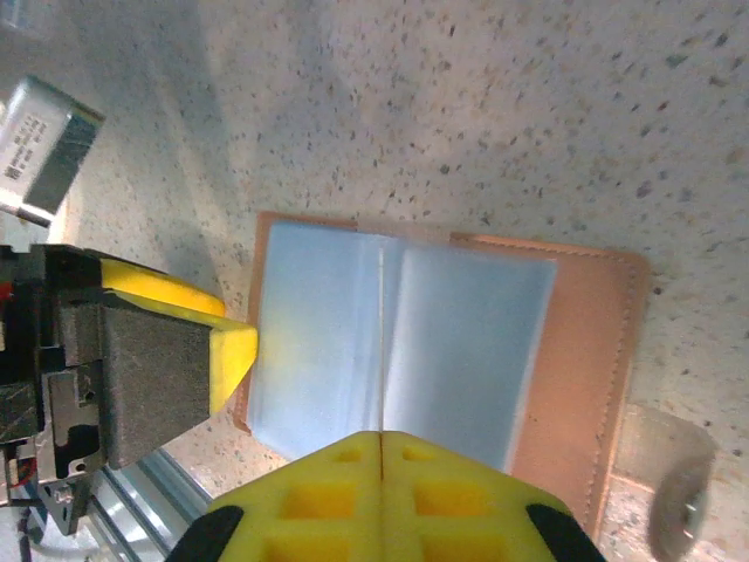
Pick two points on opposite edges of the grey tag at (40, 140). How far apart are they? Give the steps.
Physical span ≈ 4.1 cm
Opposite edges: (7, 202), (65, 94)
Apparent span = √((65 - 7)² + (202 - 94)²) = 123 px
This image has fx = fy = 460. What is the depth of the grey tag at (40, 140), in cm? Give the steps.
Distance = focal length · physical span / apparent span = 460 · 4.1 / 123 = 15.3 cm
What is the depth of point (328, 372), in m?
0.178
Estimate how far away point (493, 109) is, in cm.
15.0
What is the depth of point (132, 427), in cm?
15.7
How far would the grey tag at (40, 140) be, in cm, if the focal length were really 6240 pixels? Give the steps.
Distance = focal length · physical span / apparent span = 6240 · 4.1 / 123 = 208.0 cm
